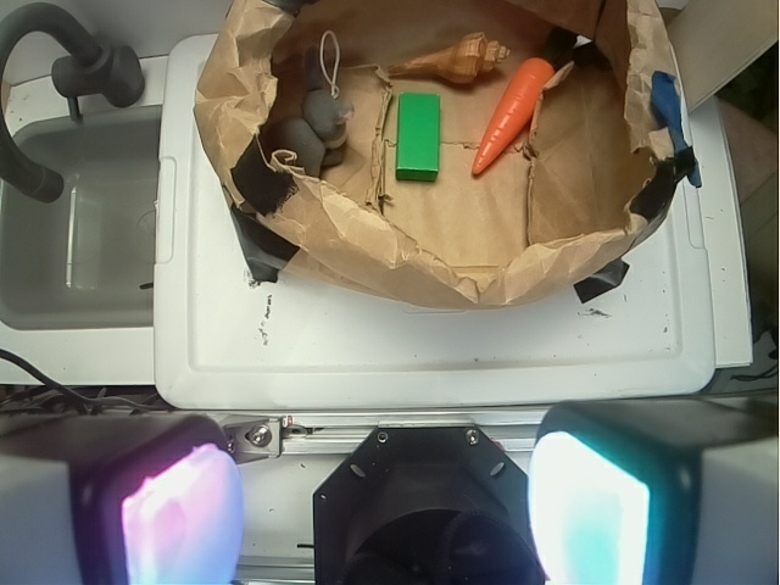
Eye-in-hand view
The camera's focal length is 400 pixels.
Input: To bring the grey plush toy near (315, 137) to the carrot, should the robot move it toward the left or the right side of the image?
Output: right
Input: Along the horizontal axis of the image, is the white tray near (294, 344) left or right of the shell?
Output: left
Input: To reach the grey plush toy, which vertical direction in the picture must the white tray near (294, 344) travel?
Output: up
